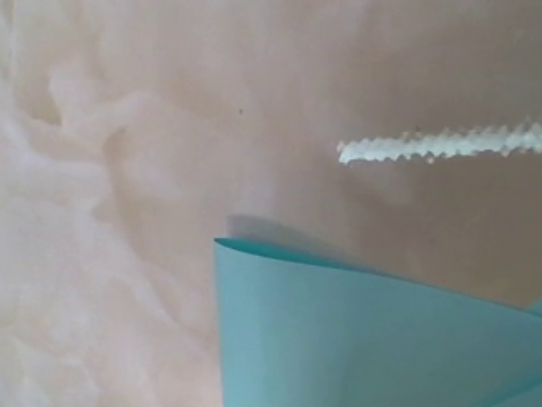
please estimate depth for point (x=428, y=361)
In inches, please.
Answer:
roughly 3.1 in
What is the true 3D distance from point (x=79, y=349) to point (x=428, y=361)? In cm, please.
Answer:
roughly 8.1 cm
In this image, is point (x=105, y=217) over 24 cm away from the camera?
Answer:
no
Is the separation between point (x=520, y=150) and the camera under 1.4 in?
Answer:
no
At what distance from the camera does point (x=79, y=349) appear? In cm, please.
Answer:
roughly 13.3 cm
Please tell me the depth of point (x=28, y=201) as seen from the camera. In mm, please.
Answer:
roughly 132 mm
